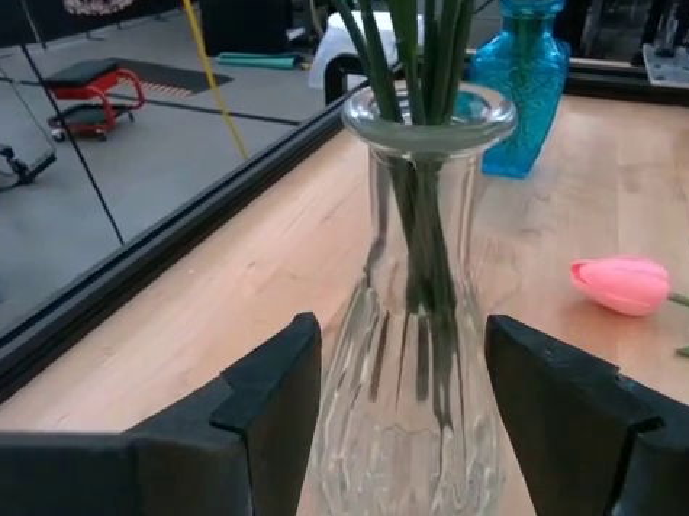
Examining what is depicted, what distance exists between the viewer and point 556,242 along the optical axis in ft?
0.982

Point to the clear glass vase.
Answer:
(414, 358)

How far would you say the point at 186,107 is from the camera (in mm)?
3077

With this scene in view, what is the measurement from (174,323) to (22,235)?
2.069 metres

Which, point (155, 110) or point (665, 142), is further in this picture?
point (155, 110)

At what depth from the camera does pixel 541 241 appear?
0.990ft

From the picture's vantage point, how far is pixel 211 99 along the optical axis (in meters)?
3.204

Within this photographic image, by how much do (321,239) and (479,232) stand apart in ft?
0.348

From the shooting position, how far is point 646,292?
0.745ft

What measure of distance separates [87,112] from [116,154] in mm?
481

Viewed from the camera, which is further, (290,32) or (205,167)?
(290,32)

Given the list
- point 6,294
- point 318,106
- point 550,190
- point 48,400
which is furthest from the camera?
point 318,106

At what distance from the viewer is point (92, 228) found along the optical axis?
6.409 feet

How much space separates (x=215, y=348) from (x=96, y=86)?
294.7 centimetres

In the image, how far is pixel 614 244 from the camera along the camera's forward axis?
0.297 metres

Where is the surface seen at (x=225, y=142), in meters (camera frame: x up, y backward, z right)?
(0.630, -2.602, -0.647)

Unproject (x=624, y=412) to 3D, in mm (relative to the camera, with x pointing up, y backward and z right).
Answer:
(-21, -61, 38)

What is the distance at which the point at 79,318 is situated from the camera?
9.66 inches
